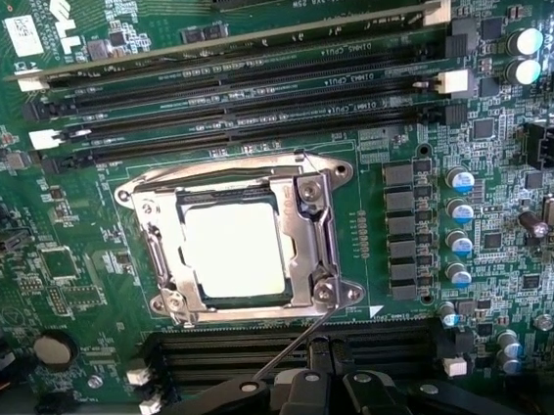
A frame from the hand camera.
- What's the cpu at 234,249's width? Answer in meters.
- around 0.044 m
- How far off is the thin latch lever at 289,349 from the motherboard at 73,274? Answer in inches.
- around 4.4 in
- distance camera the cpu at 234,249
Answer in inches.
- around 6.5 in
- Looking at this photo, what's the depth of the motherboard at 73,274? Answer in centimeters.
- around 19.0 cm
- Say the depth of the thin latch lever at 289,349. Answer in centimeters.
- around 18.0 cm
